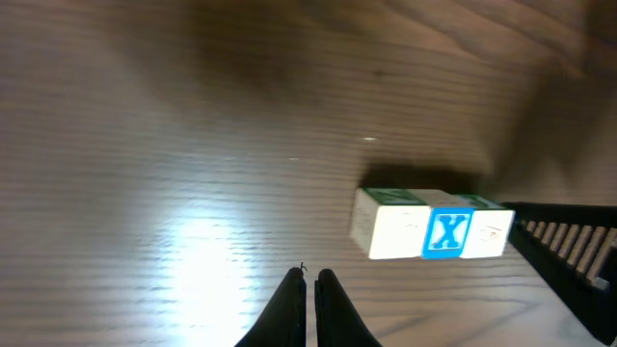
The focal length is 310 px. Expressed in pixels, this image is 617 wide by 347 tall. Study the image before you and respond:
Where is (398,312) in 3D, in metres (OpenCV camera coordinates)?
(0.062, 0.098, 0.220)

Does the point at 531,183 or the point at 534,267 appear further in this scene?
the point at 531,183

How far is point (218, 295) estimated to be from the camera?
17.8 cm

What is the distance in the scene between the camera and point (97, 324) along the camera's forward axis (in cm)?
16.3

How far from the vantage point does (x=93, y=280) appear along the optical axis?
0.512 feet

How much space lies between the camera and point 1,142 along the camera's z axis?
0.427ft

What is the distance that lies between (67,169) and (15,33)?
5.6 centimetres

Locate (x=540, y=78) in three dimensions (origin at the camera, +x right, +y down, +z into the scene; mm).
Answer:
(145, -61, 196)

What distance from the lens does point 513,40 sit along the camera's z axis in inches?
7.21

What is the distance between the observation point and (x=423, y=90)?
0.176 m

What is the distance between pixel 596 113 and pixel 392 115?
0.161 metres

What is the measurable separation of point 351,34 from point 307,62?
0.088 feet

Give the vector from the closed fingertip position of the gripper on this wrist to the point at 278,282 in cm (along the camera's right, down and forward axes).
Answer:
(-1.9, 3.1, 9.1)

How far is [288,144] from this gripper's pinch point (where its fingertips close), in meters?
0.085

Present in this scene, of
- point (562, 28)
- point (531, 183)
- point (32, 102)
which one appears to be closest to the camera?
point (32, 102)

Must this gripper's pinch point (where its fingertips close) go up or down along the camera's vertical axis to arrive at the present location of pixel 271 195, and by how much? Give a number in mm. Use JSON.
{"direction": "up", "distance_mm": 22}

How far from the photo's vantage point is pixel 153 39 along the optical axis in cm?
13.4

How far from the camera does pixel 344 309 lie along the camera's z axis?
2.65 inches

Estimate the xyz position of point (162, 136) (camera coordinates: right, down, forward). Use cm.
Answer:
(-7.0, -1.8, 14.6)

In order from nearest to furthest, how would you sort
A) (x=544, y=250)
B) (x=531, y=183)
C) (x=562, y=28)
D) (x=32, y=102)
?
(x=32, y=102) → (x=544, y=250) → (x=562, y=28) → (x=531, y=183)

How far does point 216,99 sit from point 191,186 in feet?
0.147

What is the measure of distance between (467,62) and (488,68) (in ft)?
0.054

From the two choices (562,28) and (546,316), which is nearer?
(562,28)

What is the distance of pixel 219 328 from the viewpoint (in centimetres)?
18.4

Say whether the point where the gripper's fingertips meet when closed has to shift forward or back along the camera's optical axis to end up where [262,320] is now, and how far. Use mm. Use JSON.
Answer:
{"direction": "back", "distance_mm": 32}

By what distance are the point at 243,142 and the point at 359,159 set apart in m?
0.065

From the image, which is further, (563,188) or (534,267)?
(563,188)
